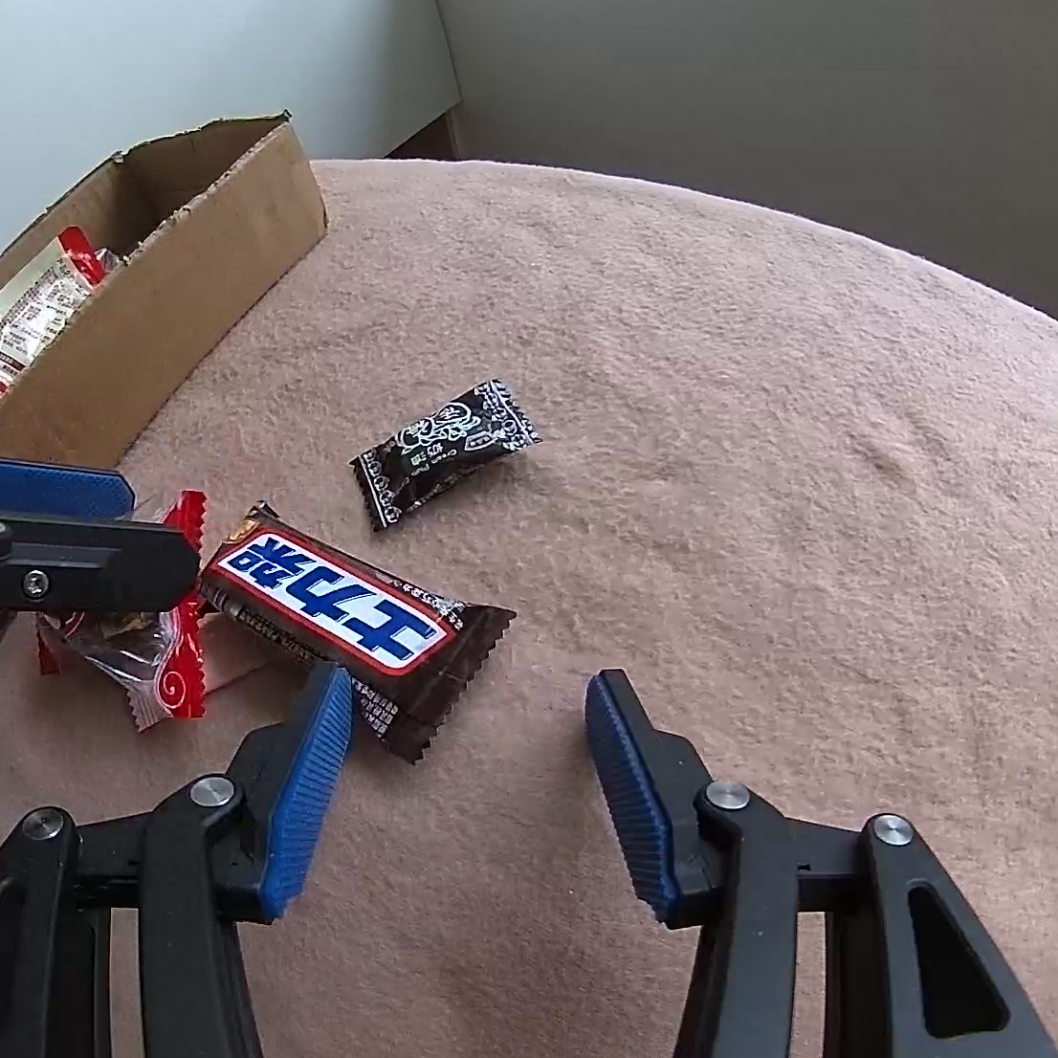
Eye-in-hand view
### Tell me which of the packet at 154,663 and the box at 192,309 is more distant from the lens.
The box is farther.

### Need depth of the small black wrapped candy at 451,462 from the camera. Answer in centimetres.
I'd say 15.4 cm.

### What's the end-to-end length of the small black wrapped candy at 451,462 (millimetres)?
About 50 mm, I think.

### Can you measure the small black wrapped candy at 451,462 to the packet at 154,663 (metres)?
I get 0.093 m.

